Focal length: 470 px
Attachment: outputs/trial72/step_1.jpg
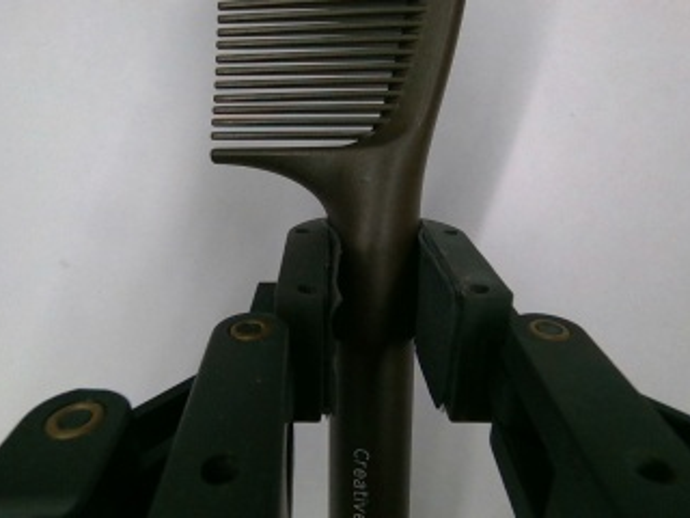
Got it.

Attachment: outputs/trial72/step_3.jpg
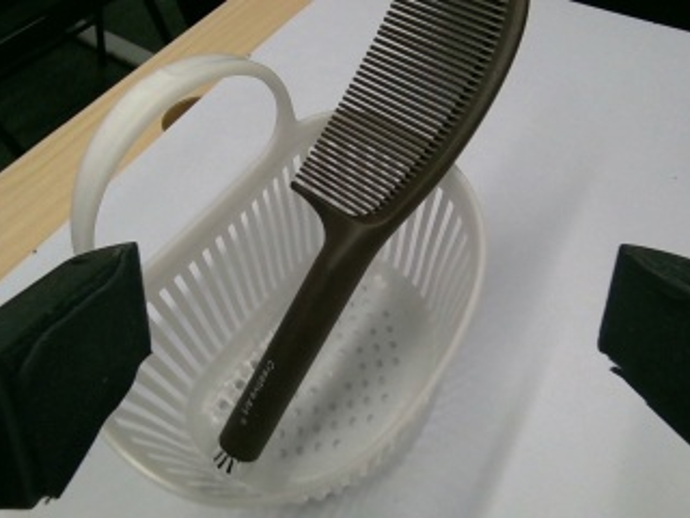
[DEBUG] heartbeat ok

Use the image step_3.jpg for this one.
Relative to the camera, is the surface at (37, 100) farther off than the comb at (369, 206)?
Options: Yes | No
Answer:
Yes
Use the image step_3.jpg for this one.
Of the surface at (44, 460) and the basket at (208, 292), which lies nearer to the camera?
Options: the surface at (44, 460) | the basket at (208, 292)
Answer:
the surface at (44, 460)
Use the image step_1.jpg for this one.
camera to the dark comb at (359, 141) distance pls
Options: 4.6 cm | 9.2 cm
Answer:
9.2 cm
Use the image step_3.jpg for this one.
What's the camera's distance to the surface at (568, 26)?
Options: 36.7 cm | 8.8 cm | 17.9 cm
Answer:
36.7 cm
